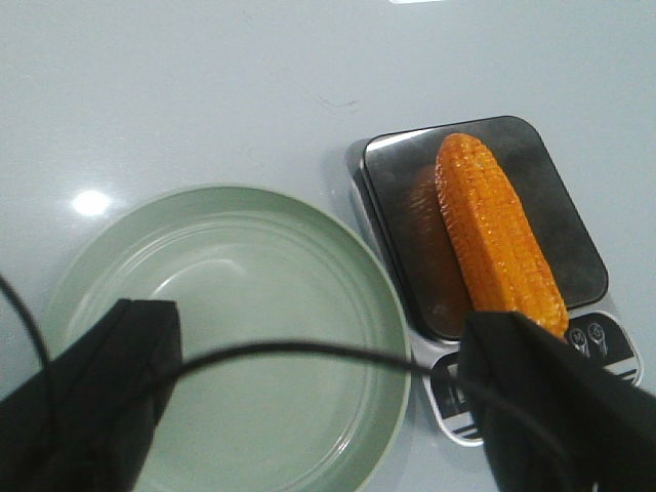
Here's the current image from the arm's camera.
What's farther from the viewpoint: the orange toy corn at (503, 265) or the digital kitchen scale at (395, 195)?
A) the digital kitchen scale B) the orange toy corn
A) the digital kitchen scale
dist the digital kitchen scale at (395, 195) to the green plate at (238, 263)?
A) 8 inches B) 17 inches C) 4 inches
C) 4 inches
